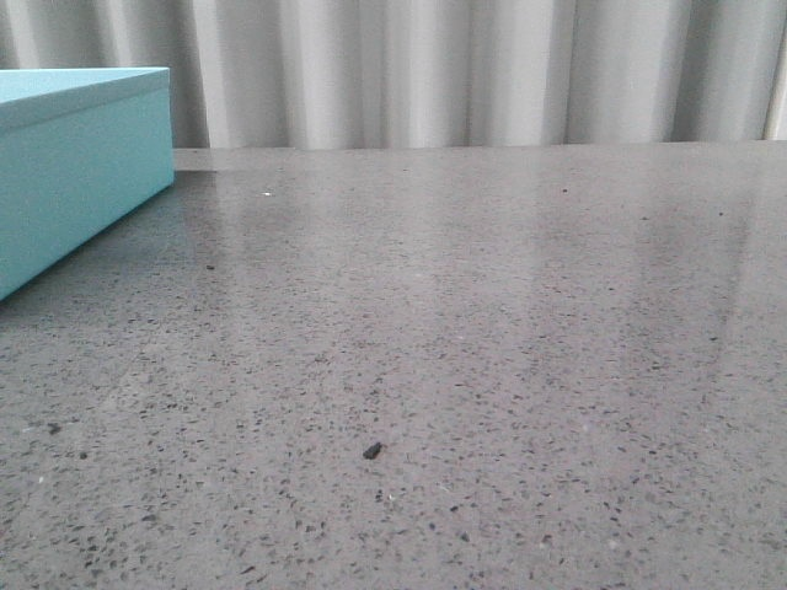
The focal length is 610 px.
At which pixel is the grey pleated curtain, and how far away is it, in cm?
(244, 73), 71.7 cm
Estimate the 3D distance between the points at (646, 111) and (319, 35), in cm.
38.6
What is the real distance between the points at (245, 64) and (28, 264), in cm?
44.9
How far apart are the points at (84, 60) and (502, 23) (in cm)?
51.2
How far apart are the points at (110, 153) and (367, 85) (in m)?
0.386
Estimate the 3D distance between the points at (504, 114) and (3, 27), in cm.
64.0
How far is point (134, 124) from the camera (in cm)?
48.1
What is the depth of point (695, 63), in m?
0.753
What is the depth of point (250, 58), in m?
0.719
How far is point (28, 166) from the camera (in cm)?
34.5
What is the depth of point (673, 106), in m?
0.789
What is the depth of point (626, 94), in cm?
71.6
